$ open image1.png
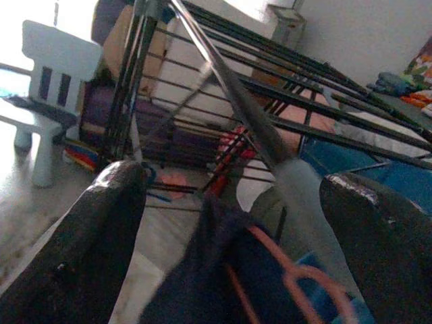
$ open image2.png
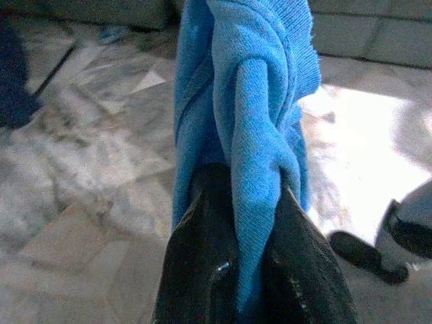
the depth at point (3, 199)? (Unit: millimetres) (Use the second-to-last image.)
Point (3, 199) sits about 1013 millimeters away.
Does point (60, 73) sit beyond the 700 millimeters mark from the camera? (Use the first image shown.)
yes
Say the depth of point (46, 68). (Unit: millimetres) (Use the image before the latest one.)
Approximately 1112 millimeters.
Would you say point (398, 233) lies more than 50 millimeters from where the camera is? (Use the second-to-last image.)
yes
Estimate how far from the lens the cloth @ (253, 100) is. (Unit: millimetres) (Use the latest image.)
The cloth @ (253, 100) sits about 65 millimeters away.
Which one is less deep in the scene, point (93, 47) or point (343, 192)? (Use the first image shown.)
Point (343, 192) is closer to the camera.
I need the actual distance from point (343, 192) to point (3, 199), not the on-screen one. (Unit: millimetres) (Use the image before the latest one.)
That's roughly 1253 millimeters.
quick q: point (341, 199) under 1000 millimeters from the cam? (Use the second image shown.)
yes
